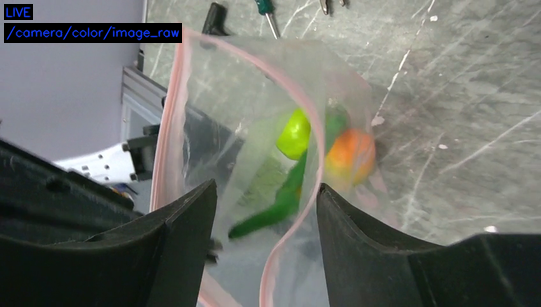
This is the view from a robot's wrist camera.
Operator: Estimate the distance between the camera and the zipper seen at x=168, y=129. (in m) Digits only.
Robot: 0.136
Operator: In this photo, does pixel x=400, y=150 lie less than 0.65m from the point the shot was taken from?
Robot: Yes.
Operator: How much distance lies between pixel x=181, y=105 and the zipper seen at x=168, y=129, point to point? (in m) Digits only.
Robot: 0.013
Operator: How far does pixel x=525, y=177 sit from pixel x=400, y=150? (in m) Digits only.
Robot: 0.123
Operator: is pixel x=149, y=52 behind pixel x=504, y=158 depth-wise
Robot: Yes.
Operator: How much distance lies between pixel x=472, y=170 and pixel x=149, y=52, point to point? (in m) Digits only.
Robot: 0.612
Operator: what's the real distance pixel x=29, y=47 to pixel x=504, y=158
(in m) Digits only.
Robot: 0.739
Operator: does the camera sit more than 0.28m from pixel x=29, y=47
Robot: Yes.
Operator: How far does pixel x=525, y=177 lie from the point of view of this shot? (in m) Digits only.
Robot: 0.285
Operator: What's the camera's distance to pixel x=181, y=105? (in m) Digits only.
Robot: 0.138
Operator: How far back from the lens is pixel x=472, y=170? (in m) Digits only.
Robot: 0.309
